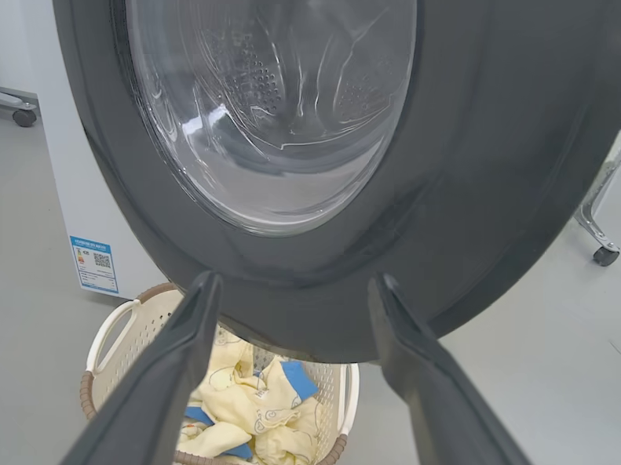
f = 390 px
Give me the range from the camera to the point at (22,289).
0.643m

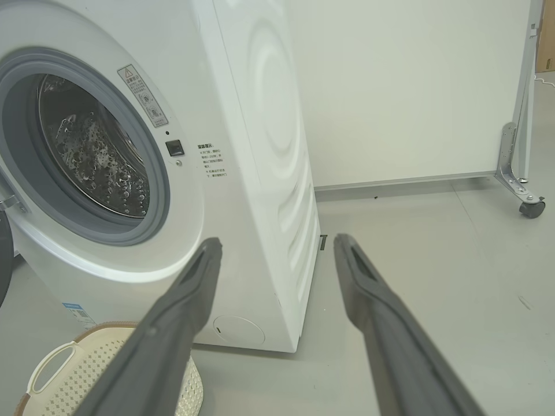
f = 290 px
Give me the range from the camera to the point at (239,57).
0.380m

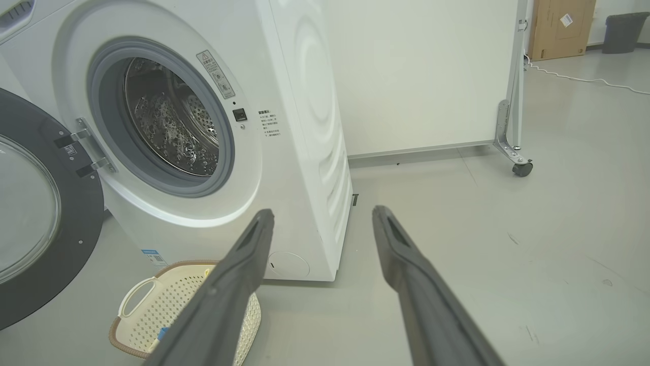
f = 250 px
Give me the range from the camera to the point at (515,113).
0.986m

